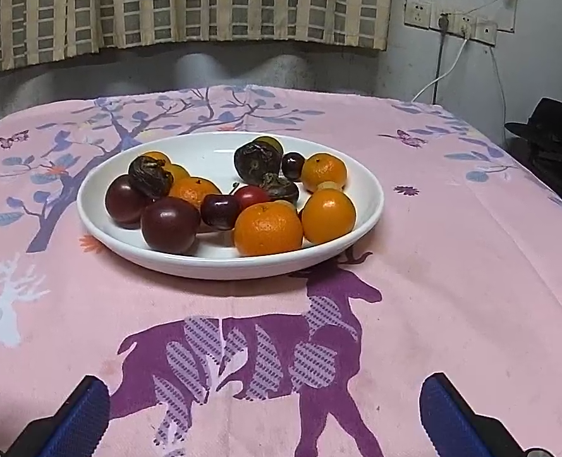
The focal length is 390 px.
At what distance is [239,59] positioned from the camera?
1090 millimetres

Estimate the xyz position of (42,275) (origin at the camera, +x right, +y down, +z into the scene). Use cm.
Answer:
(-17.6, 3.1, 24.8)

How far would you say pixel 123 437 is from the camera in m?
0.155

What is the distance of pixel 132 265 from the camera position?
0.840ft

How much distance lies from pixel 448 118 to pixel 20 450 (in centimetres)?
75.2

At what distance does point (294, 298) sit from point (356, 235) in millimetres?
58

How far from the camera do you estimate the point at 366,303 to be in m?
0.245

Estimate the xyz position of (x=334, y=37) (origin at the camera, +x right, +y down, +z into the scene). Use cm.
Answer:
(15.0, -53.1, 98.0)

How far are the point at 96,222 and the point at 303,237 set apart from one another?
15.5 cm

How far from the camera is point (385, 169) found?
0.446m

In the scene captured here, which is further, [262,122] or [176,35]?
[176,35]

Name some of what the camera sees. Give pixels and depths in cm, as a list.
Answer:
- pink deer-print tablecloth (486,282): 26.6 cm
- white oval plate (351,167): 37.8 cm

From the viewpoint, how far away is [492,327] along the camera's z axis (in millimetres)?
227

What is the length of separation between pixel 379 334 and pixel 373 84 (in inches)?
43.24

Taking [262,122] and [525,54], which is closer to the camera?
[262,122]

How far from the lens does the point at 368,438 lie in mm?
163

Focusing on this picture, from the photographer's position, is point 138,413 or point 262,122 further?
point 262,122

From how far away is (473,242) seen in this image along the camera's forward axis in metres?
0.312
